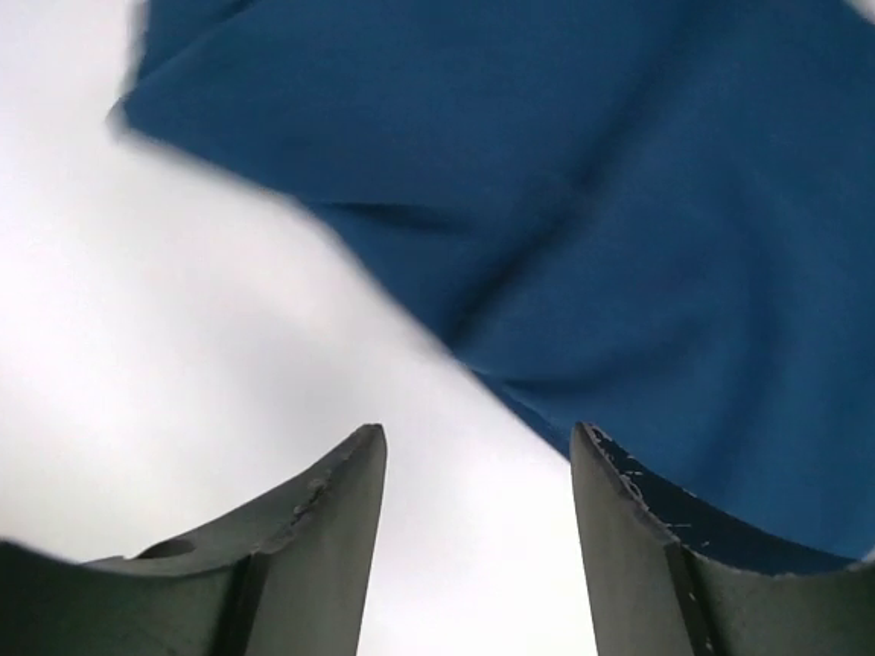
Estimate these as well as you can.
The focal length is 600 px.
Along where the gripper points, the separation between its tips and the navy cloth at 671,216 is 13.4 centimeters.
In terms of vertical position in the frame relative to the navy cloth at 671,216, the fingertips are further down.
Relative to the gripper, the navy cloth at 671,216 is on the right.
